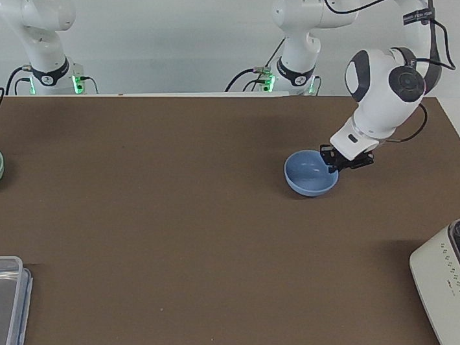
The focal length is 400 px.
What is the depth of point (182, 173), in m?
1.079
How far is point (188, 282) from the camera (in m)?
0.903
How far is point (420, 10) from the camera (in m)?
0.796
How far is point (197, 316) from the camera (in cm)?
86.1
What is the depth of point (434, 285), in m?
0.832
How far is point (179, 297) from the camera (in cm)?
88.6
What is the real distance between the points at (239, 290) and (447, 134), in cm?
81.8
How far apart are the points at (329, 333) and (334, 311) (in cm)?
5.1
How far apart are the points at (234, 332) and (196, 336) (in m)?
0.081
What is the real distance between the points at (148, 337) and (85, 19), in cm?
137.1
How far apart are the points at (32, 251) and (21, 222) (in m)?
0.087
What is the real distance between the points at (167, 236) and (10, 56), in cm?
134.4
